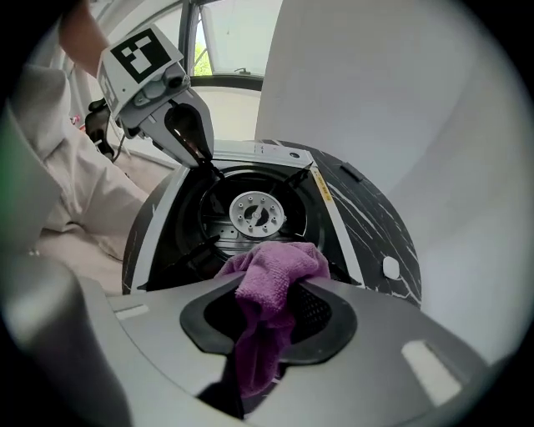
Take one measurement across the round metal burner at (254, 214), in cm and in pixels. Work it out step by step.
Actual size ≈ 6.7 cm
Endpoints: (229, 214), (284, 214)
Apparent size = 284 - 229 = 55 px
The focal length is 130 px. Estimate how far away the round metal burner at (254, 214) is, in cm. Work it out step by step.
Depth = focal length · actual size / apparent size = 130 · 6.7 / 55 = 15.8 cm
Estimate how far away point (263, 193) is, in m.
0.171
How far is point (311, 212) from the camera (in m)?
0.169
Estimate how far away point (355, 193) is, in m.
0.363
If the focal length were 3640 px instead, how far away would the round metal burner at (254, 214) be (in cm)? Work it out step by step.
Depth = focal length · actual size / apparent size = 3640 · 6.7 / 55 = 443.4 cm
